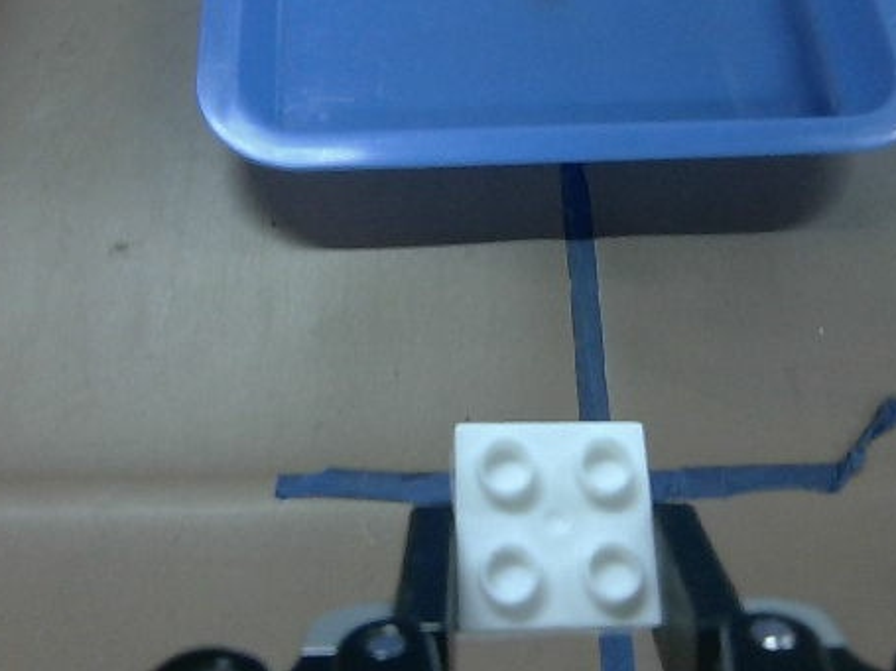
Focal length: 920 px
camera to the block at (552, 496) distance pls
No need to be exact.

15 centimeters

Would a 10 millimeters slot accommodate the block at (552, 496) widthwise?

Nope

